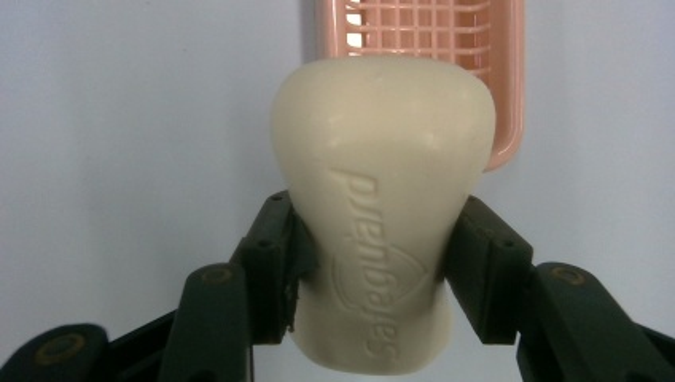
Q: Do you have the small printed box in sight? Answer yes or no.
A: No.
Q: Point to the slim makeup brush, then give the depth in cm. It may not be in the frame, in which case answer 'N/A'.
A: N/A
